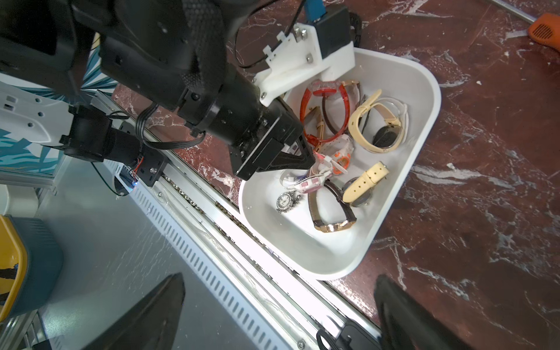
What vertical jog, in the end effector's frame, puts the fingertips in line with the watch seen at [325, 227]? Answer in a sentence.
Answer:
Move 7.7cm down.
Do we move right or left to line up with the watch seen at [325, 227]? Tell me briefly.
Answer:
My answer: right.
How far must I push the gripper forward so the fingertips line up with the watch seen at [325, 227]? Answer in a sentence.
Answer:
The watch seen at [325, 227] is 12.6cm ahead.
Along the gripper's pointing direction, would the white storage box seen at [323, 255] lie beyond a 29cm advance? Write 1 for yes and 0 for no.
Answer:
0
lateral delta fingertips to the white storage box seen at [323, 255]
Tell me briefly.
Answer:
Best guess: 6.3cm to the right.
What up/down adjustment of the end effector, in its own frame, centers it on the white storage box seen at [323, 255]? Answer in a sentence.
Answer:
The gripper should go 12.2cm down.
